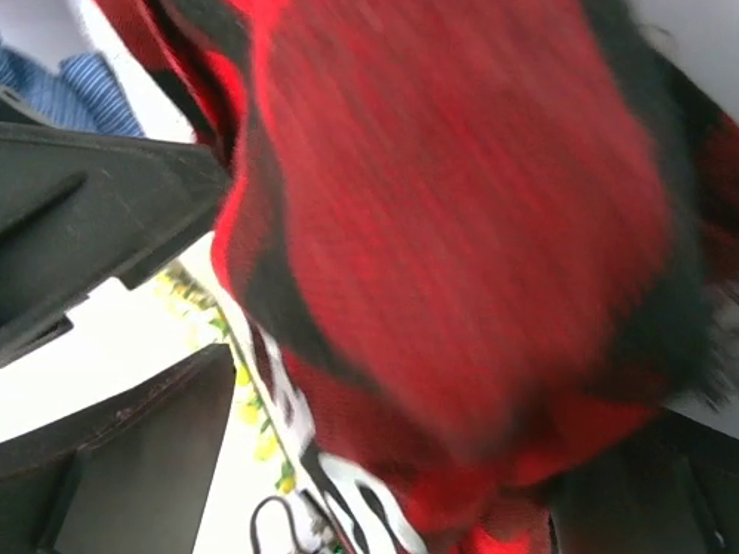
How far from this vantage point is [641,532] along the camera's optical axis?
82 mm

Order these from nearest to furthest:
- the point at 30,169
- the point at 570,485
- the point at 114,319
the point at 570,485, the point at 30,169, the point at 114,319

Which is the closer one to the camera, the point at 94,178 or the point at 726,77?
the point at 726,77

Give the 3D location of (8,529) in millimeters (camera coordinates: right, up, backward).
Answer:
(-39, -27, -62)

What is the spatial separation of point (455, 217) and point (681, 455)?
46mm

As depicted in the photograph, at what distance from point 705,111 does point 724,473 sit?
5.1cm

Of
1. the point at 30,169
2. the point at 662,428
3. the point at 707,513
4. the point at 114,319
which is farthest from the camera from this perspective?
the point at 114,319

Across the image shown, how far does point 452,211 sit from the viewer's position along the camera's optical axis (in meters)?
0.070

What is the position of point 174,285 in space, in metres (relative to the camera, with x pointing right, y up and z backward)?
(-0.218, -0.009, -0.653)

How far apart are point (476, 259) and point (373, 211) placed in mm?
14

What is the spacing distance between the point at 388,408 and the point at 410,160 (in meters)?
0.035

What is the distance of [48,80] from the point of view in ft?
1.630

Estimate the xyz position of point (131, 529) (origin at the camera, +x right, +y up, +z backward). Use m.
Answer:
(-0.037, -0.040, -0.091)

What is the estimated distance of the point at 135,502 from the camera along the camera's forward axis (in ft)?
0.304

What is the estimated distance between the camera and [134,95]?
43.8 centimetres

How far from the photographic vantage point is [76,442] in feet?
0.279

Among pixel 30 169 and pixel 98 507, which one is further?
pixel 30 169

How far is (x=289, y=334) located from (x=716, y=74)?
7.3 centimetres

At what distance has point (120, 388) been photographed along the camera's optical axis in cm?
67.9

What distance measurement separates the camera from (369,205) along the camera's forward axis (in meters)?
0.073

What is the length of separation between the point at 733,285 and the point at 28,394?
69.7cm

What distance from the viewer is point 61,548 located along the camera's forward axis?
0.072m

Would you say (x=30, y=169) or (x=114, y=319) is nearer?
(x=30, y=169)
